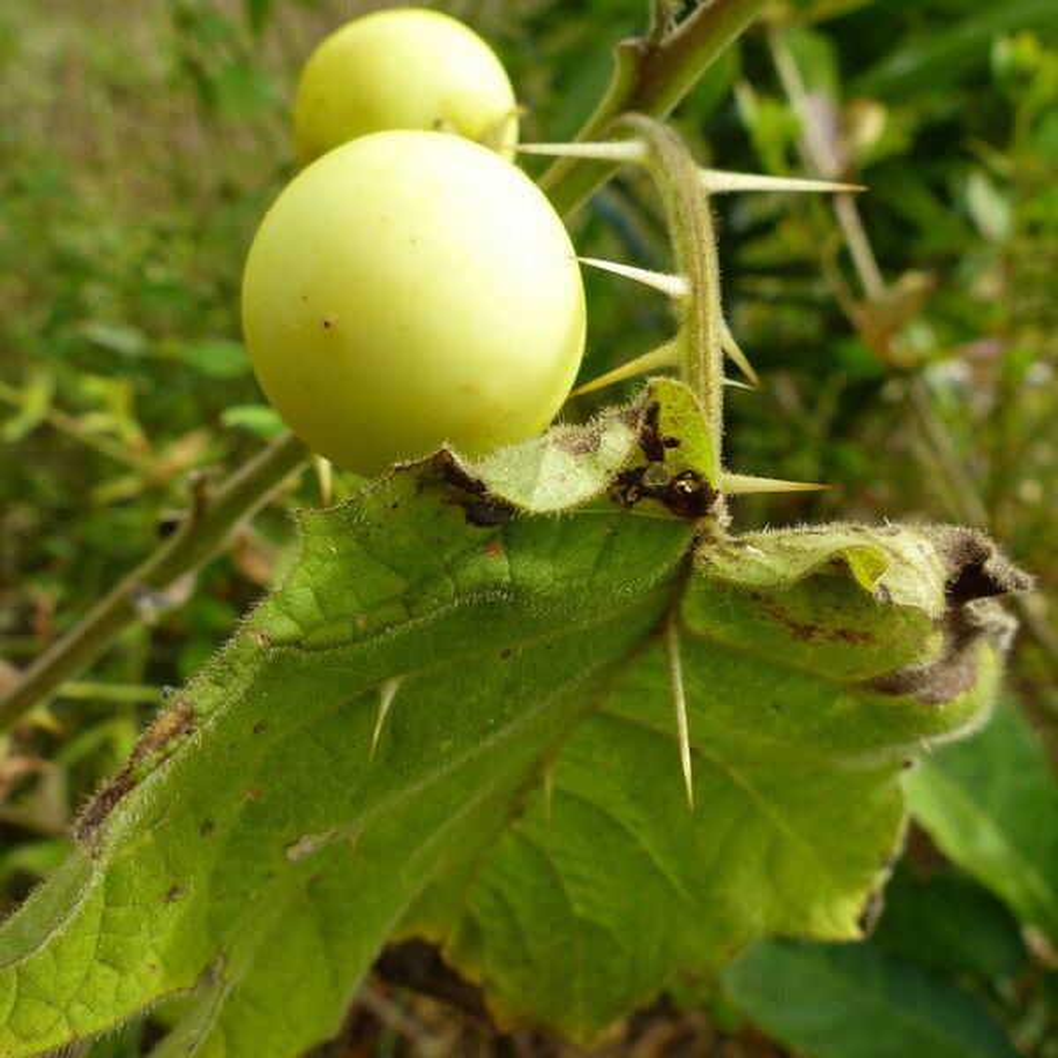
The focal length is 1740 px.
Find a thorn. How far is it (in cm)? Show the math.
Position in the image: (679, 707)
Endpoints: (669, 619), (692, 810)
Span in pixels = sqrt((692 - 669)**2 + (810 - 619)**2) = 192 px
Physical span ~ 1.6 cm
Depth = focal length * physical span / span in pixels = 1740 * 1.6 / 192 = 14.5 cm
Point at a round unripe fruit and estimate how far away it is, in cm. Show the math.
Position in the image: (411, 302)
Endpoints: (245, 291), (584, 312)
Span in pixels = sqrt((584 - 245)**2 + (312 - 291)**2) = 340 px
Physical span ~ 2.8 cm
Depth = focal length * physical span / span in pixels = 1740 * 2.8 / 340 = 14.3 cm
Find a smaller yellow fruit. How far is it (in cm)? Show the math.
Position in the image: (402, 83)
Endpoints: (298, 87), (508, 80)
Span in pixels = sqrt((508 - 298)**2 + (87 - 80)**2) = 210 px
Physical span ~ 2.1 cm
Depth = focal length * physical span / span in pixels = 1740 * 2.1 / 210 = 17.4 cm
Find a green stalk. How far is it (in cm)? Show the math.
Position in the image: (692, 267)
Endpoints: (663, 126), (716, 478)
Span in pixels = sqrt((716 - 663)**2 + (478 - 126)**2) = 356 px
Physical span ~ 3.0 cm
Depth = focal length * physical span / span in pixels = 1740 * 3.0 / 356 = 14.7 cm
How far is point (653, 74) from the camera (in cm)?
16.8
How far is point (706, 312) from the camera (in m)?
0.143
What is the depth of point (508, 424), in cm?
14.8
